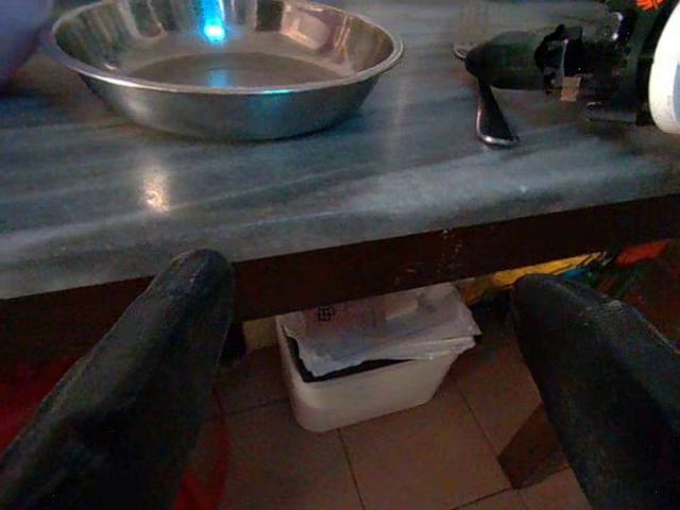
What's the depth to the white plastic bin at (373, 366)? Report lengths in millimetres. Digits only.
672
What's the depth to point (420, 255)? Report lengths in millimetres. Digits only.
190
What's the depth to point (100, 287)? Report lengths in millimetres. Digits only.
147
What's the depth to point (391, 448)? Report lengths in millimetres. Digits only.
816
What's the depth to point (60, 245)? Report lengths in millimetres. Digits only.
133
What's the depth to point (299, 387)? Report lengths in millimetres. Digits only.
675
